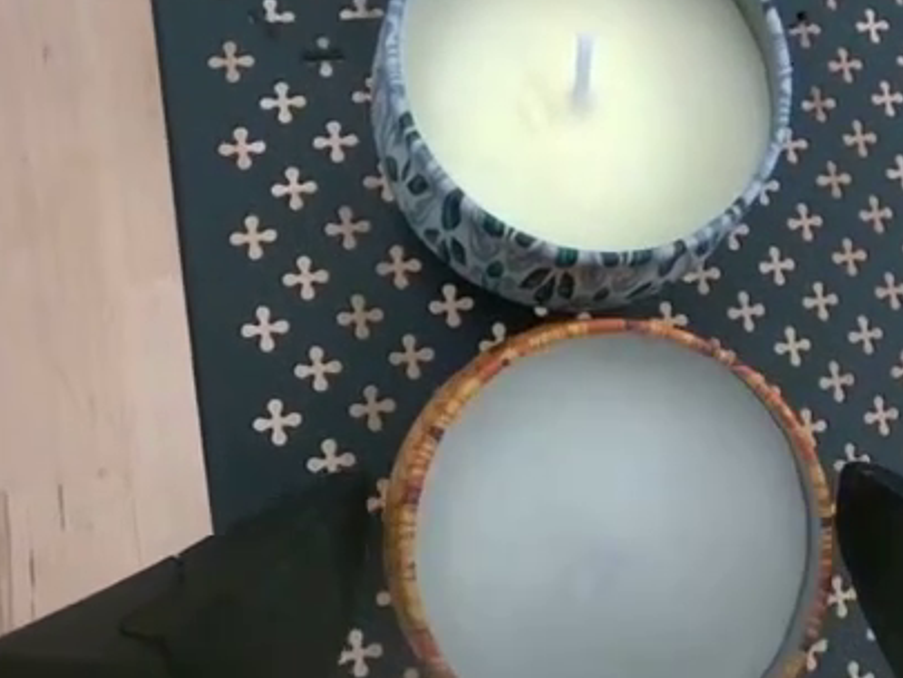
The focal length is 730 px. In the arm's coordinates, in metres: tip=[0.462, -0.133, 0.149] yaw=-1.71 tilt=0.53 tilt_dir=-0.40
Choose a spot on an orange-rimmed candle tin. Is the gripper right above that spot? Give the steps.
Orange-rimmed candle tin: at (600, 547)
Spot straight below the gripper: (608, 493)
Offset right in the picture ≈ -0.004 m
Offset up in the picture ≈ -0.008 m
Picture right, in the arm's axes = (cos(yaw), sin(yaw)) = (cos(-1.71), sin(-1.71)) = (-0.139, -0.990)
Picture up, in the arm's axes = (-sin(yaw), cos(yaw)) = (0.990, -0.139)
Move = offset right × picture right + offset up × picture up = -0.004 × (-0.139, -0.990) + (-0.008) × (0.990, -0.139) = (-0.007, 0.005) m
Goal = tip + move = (0.462, -0.133) + (-0.007, 0.005) = (0.455, -0.128) m
Length of the move = √((-0.007)² + 0.005²) = 0.009 m
Lined up (within 0.02 m)? 0.009 < 0.02, so yes
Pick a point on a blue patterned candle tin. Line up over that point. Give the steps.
Blue patterned candle tin: at (583, 99)
Spot straight below the gripper: (608, 493)
Offset right in the picture ≈ -0.006 m
Offset up in the picture ≈ 0.056 m
Picture right, in the arm's axes = (cos(yaw), sin(yaw)) = (cos(-1.71), sin(-1.71)) = (-0.139, -0.990)
Picture up, in the arm's axes = (-sin(yaw), cos(yaw)) = (0.990, -0.139)
Move = offset right × picture right + offset up × picture up = -0.006 × (-0.139, -0.990) + 0.056 × (0.990, -0.139) = (0.056, -0.002) m
Goal = tip + move = (0.462, -0.133) + (0.056, -0.002) = (0.518, -0.135) m
Length of the move = √(0.056² + (-0.002)²) = 0.056 m
Lined up before the move (within 0.02 m)? 0.056 ≥ 0.02, so no
